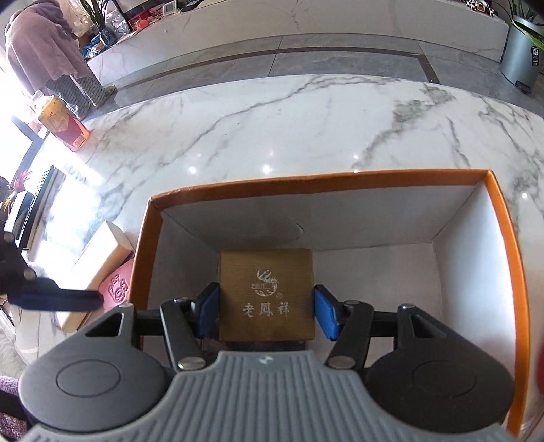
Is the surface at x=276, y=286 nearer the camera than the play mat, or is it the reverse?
No play mat in view, so I can't say.

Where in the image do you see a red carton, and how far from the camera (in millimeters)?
x=68, y=129, 408 millimetres

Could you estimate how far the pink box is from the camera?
About 244 millimetres.

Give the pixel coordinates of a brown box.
x=265, y=272

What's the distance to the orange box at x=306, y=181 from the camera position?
It's about 128 millimetres away.

